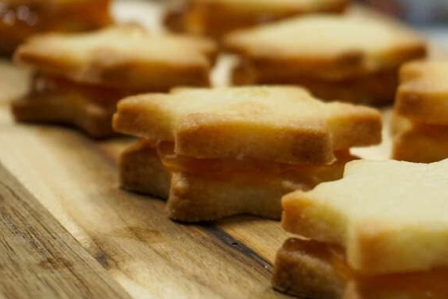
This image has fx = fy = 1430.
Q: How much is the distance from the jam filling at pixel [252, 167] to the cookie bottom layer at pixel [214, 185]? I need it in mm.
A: 8
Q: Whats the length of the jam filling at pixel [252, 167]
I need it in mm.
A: 34
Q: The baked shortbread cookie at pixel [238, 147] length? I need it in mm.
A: 48
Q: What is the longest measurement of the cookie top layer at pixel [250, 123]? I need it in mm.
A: 50
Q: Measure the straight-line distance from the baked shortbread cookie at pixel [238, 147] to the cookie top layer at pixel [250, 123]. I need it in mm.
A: 5
